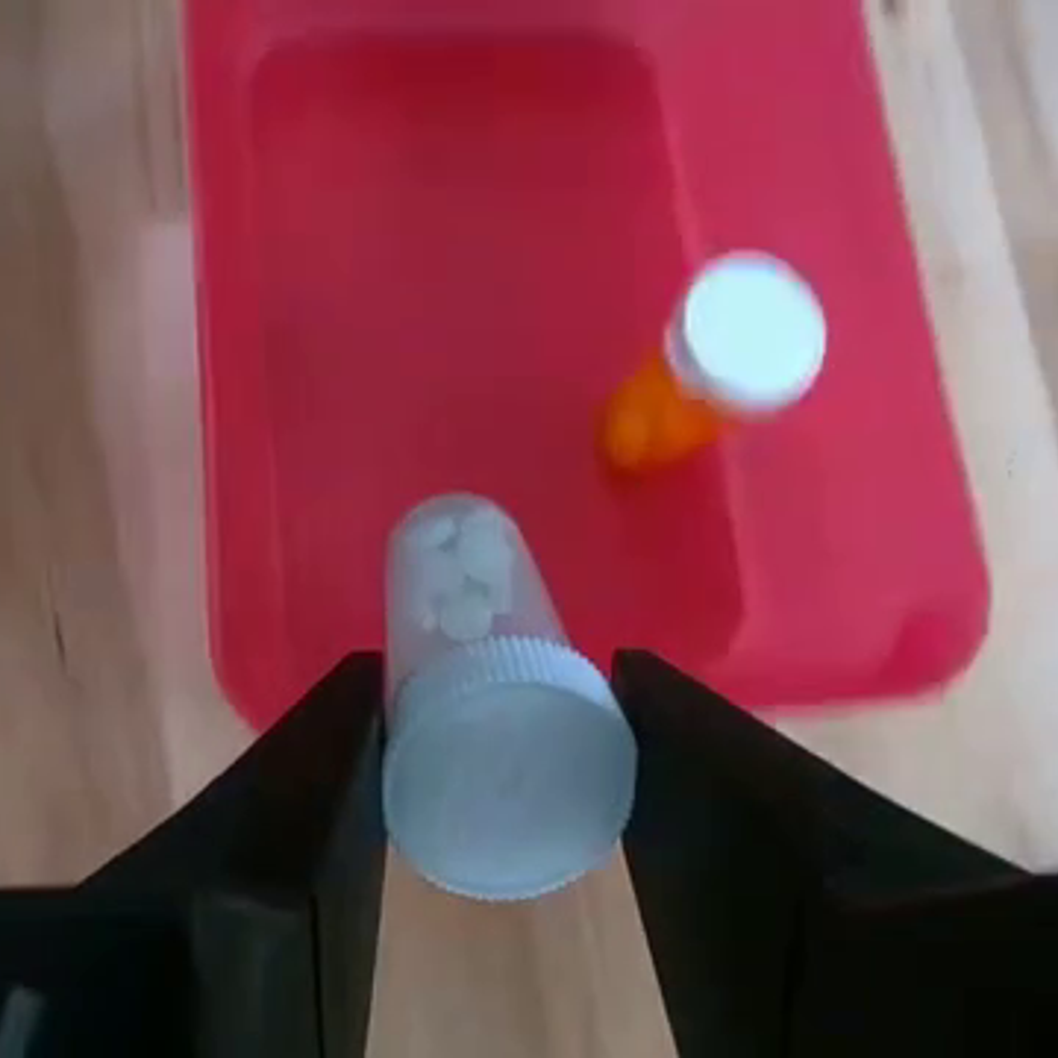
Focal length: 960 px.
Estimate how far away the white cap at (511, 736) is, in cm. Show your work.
Real size ≈ 2.5 cm
Edge pixels: (501, 901), (518, 640)
Apparent size = √((518 − 501)² + (901 − 640)²) = 262 px
Distance = focal length × real size / apparent size = 960 × 2.5 / 262 = 9.2 cm
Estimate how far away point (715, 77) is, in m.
0.222
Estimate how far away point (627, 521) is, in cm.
21.9
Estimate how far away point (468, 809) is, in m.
0.089
